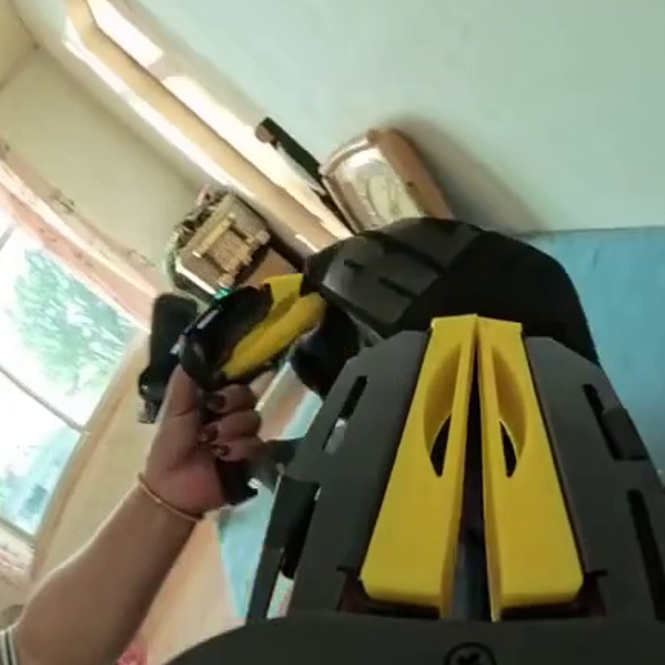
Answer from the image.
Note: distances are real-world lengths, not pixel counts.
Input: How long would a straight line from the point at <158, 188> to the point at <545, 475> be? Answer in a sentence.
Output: The point at <158, 188> and the point at <545, 475> are 2920 mm apart.
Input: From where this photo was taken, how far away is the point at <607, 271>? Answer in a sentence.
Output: The camera is separated from the point at <607, 271> by 489 mm.
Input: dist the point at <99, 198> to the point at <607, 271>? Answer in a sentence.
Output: The point at <607, 271> lies at a distance from the point at <99, 198> of about 2822 mm.
